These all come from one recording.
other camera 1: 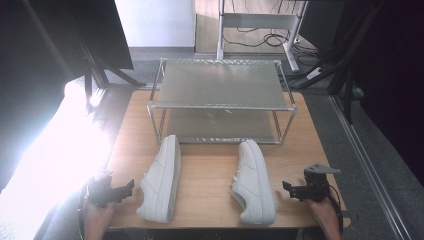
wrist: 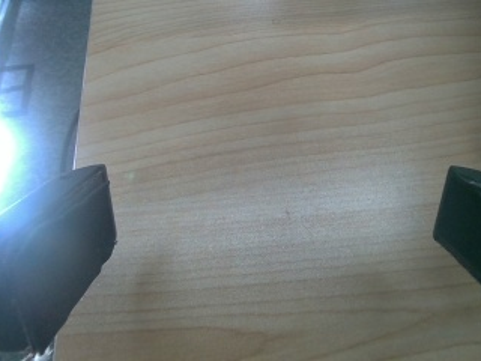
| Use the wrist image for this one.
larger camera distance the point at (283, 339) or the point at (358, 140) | the point at (358, 140) |
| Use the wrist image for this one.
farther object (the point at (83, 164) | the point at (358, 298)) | the point at (83, 164) |
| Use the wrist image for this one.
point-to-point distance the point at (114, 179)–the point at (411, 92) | 14 cm |
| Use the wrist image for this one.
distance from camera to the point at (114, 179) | 13 cm |
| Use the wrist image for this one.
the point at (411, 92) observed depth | 15 cm |
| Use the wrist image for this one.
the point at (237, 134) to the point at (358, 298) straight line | 8 cm |
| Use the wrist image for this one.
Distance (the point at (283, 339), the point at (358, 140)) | 8 cm |
